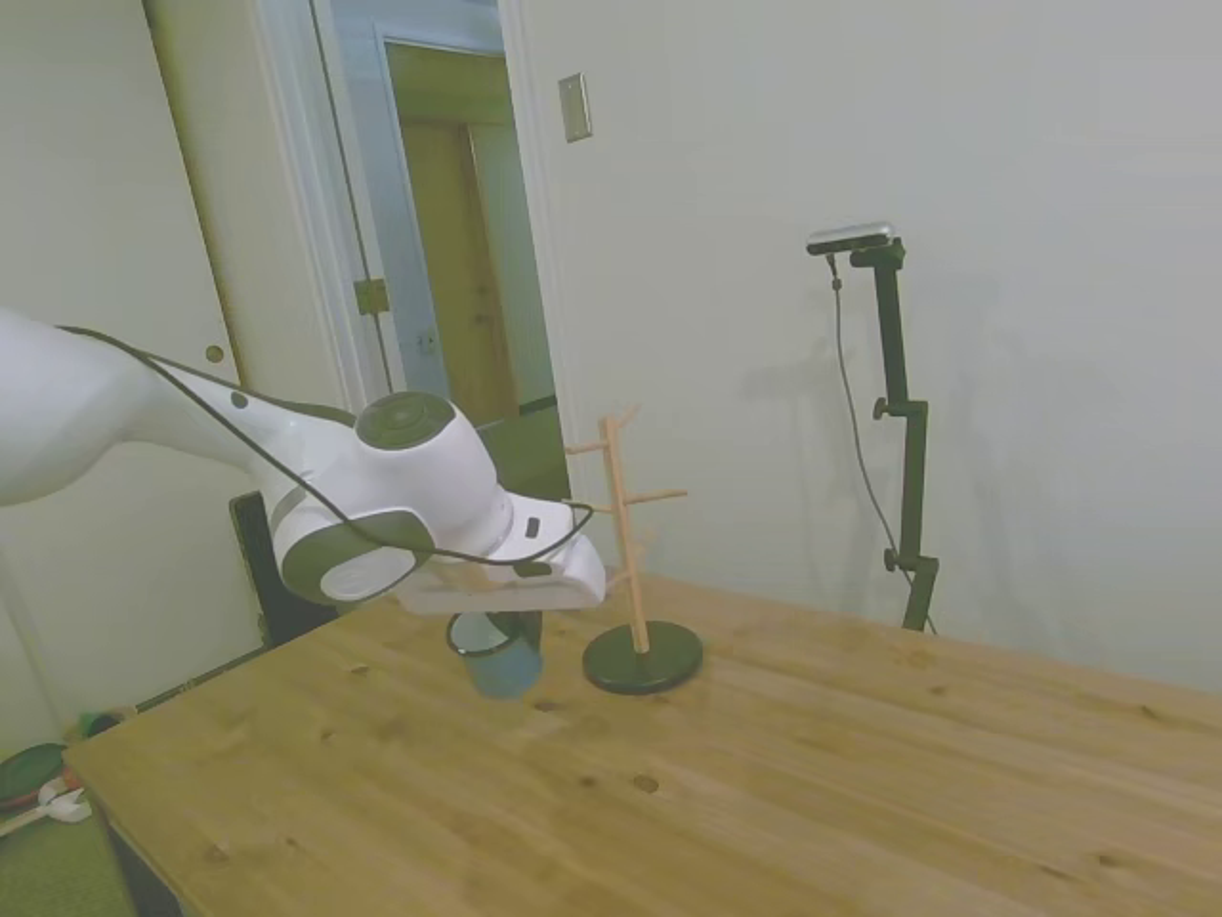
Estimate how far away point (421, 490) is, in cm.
55.3
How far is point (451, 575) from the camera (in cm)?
63.4
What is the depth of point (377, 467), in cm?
53.7
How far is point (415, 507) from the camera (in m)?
0.560
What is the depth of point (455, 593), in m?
0.702
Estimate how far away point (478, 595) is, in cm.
70.1
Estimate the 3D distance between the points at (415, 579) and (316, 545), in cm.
16.4
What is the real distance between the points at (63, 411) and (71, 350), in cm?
4.4
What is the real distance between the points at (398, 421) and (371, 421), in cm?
2.0
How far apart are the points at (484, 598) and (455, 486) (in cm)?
17.9
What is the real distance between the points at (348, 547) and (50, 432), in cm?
19.3
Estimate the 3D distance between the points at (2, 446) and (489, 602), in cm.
40.5
